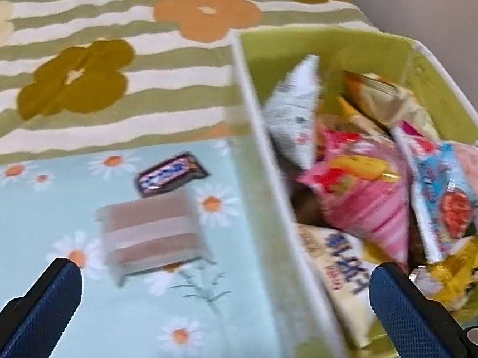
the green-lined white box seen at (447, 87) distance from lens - 13.2 in
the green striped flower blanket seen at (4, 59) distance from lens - 29.0 in
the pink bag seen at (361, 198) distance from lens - 9.3 in
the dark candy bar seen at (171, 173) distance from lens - 14.3 in
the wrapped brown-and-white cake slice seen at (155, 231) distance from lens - 12.0 in
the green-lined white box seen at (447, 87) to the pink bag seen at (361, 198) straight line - 8.8 in
